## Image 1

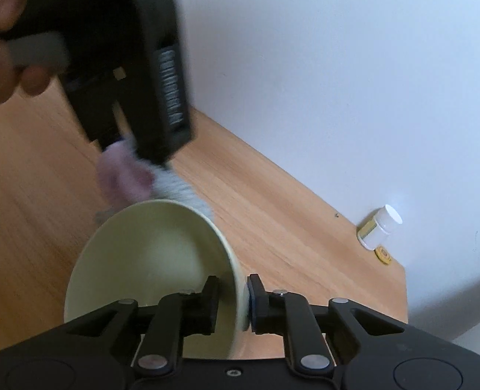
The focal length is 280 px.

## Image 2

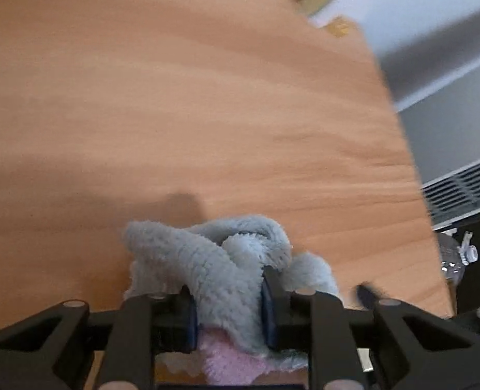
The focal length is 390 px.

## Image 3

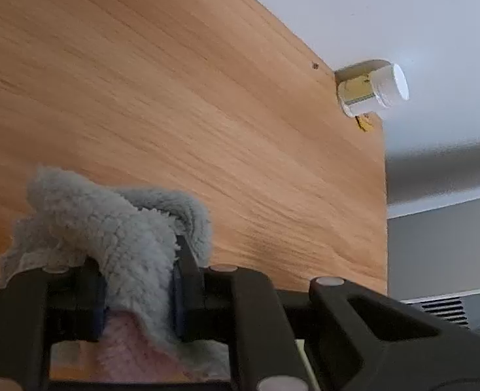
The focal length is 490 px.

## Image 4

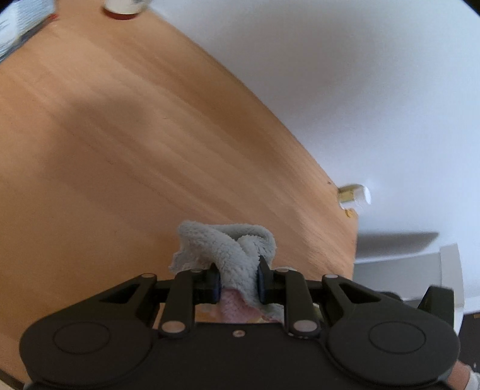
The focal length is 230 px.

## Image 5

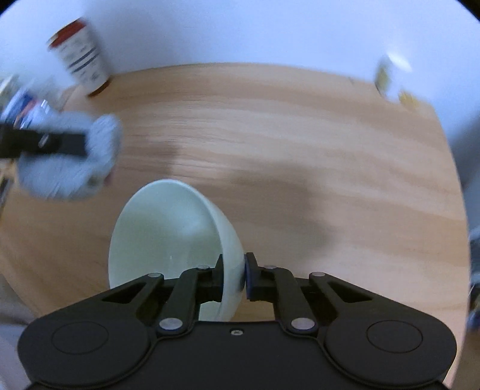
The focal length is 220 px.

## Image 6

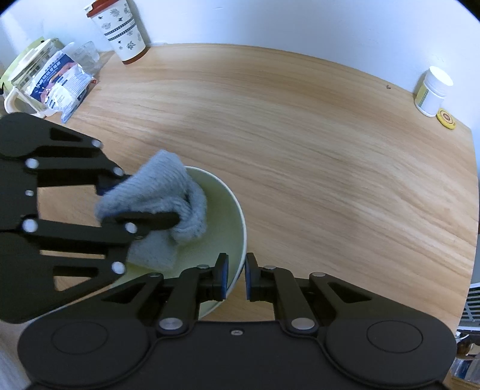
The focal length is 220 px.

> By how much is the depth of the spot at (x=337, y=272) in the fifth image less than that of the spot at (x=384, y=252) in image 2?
5.9 inches
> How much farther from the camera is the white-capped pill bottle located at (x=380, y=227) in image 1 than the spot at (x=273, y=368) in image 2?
12.2 inches
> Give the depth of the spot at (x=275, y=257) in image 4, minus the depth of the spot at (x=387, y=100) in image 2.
-4.8 inches
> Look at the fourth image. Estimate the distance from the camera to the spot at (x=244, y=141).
Around 12.1 inches
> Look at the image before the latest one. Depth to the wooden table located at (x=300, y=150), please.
Around 8.8 inches
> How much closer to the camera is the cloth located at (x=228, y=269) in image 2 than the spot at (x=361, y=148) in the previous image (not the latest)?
4.1 inches
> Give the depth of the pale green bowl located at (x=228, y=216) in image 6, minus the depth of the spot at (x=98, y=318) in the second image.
2.5 inches
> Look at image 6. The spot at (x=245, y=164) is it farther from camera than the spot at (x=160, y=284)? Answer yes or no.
Yes
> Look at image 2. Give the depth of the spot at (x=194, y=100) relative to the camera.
Around 9.8 inches
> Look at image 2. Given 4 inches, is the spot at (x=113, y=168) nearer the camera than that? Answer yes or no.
No
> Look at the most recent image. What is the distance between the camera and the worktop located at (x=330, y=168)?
Around 8.4 inches
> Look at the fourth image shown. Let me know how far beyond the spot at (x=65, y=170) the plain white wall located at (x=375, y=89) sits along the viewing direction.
Around 4.6 inches
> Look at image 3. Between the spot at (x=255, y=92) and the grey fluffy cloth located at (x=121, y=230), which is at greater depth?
The spot at (x=255, y=92)
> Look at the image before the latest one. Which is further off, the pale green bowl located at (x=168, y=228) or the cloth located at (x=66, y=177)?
The pale green bowl
